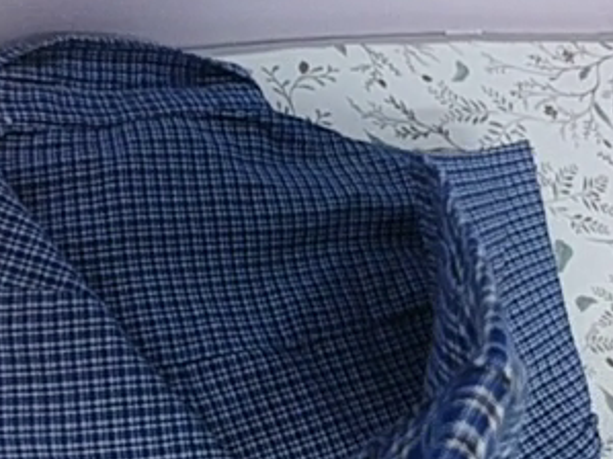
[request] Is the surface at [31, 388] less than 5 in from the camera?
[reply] no
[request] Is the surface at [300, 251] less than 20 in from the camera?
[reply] yes
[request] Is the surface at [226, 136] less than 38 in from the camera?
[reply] yes
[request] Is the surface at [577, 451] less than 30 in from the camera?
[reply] yes
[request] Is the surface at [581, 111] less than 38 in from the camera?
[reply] yes
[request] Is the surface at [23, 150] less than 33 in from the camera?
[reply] yes
